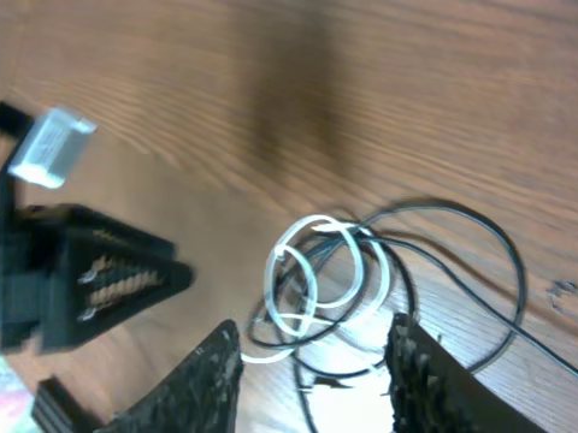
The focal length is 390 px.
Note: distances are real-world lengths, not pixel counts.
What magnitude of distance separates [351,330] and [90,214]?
23.0 cm

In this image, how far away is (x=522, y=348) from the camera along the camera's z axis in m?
0.272

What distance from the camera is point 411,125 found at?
32.3 cm

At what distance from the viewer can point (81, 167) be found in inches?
23.47

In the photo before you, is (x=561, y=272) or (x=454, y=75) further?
(x=454, y=75)

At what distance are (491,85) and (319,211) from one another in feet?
0.573

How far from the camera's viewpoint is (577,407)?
25.3 centimetres

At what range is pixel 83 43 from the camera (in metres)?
0.606

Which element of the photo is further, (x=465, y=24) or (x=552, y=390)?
(x=465, y=24)

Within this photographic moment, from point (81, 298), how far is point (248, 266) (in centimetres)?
21.1

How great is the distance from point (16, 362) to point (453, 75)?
0.802 metres

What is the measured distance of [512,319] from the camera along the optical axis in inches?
10.86

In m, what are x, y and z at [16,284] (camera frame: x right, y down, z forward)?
(-0.137, 0.034, 0.199)

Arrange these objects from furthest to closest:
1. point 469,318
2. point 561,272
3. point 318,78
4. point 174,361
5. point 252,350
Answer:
point 174,361 → point 252,350 → point 318,78 → point 469,318 → point 561,272

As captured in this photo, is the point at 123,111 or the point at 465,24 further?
the point at 123,111

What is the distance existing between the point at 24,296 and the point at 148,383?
34.0 centimetres

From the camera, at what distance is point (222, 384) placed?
7.5 cm

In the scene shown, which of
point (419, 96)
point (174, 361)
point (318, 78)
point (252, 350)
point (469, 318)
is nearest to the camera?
point (469, 318)

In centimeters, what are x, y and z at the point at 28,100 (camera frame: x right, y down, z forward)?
(-46.1, -20.6, 70.0)

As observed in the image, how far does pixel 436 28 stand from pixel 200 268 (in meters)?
0.337

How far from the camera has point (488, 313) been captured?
0.936 ft

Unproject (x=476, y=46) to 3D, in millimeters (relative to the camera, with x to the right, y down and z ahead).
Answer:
(145, -132, 296)

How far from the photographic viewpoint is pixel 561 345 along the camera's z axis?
0.259m
